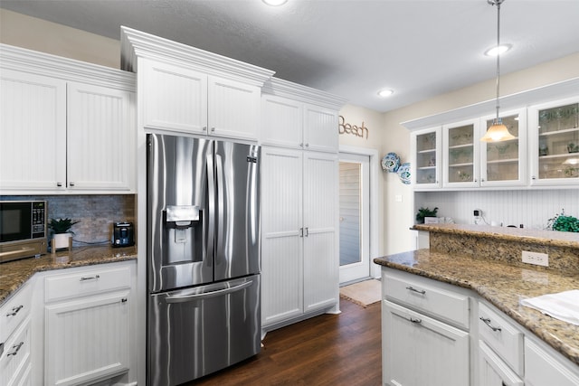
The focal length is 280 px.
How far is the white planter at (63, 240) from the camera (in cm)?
206.6
